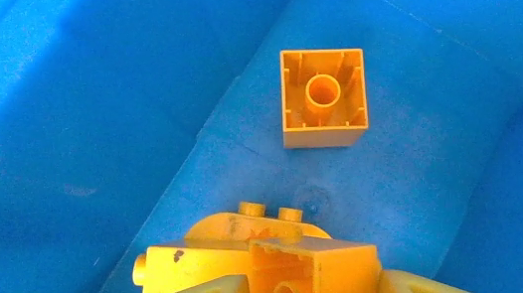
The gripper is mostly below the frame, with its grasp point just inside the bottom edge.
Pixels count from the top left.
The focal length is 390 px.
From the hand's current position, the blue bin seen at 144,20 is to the left.
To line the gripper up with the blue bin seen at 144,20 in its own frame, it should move 0.044 meters left and 0.058 meters up.
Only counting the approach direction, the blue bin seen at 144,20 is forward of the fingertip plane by 0.036 meters.
